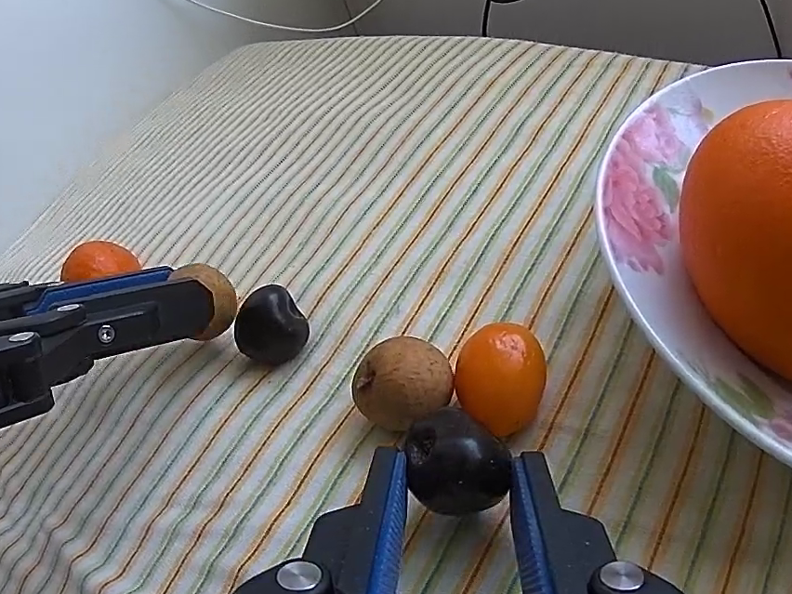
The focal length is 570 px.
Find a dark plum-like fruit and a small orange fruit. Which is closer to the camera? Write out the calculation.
Dark plum-like fruit: at (457, 475), depth ≈ 11.7 cm
Small orange fruit: at (501, 379), depth ≈ 14.1 cm
Comparison: 11.7 < 14.1
Answer: dark plum-like fruit
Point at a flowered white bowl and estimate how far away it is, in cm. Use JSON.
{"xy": [643, 201], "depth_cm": 15.6}
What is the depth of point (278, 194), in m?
0.25
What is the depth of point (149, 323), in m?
0.15
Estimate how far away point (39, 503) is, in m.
0.16
